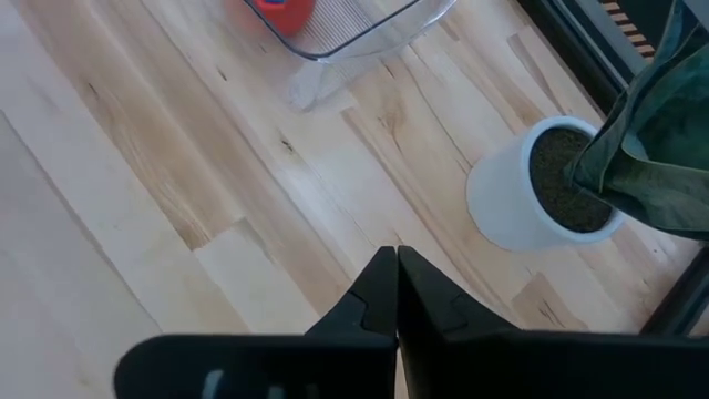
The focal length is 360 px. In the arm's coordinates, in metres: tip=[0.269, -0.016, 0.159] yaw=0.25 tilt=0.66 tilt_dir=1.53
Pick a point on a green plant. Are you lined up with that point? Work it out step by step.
Green plant: at (626, 173)
Where the gripper would land, going straight down: (323, 286)
Offset right in the picture ~ 0.141 m
Offset up in the picture ~ 0.055 m
Picture right, in the arm's axes = (cos(yaw), sin(yaw)) = (cos(0.25), sin(0.25)) = (0.969, 0.247)
Picture up, in the arm's axes = (-sin(yaw), cos(yaw)) = (-0.247, 0.969)
Move = offset right * picture right + offset up * picture up = 0.141 * (0.969, 0.247) + 0.055 * (-0.247, 0.969) = (0.123, 0.088) m
Goal = tip + move = (0.269, -0.016) + (0.123, 0.088) = (0.392, 0.072) m
Length of the move = sqrt(0.123**2 + 0.088**2) = 0.151 m
Lined up (within 0.02 m)? 0.151 >= 0.02, so no
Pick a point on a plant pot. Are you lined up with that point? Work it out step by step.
Plant pot: at (515, 223)
Where the gripper would land, going straight down: (323, 286)
Offset right in the picture ~ 0.138 m
Offset up in the picture ~ 0.046 m
Picture right, in the arm's axes = (cos(yaw), sin(yaw)) = (cos(0.25), sin(0.25)) = (0.969, 0.247)
Picture up, in the arm's axes = (-sin(yaw), cos(yaw)) = (-0.247, 0.969)
Move = offset right * picture right + offset up * picture up = 0.138 * (0.969, 0.247) + 0.046 * (-0.247, 0.969) = (0.122, 0.079) m
Goal = tip + move = (0.269, -0.016) + (0.122, 0.079) = (0.391, 0.063) m
Length of the move = sqrt(0.122**2 + 0.079**2) = 0.145 m
Lined up (within 0.02 m)? 0.145 >= 0.02, so no
